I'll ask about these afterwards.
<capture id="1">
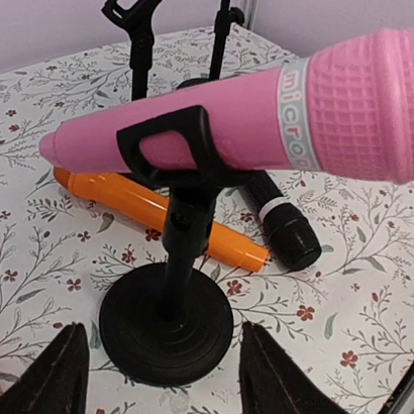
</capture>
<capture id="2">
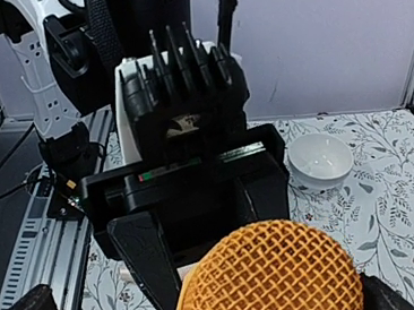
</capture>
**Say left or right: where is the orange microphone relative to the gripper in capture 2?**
right

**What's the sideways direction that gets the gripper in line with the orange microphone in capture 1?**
left

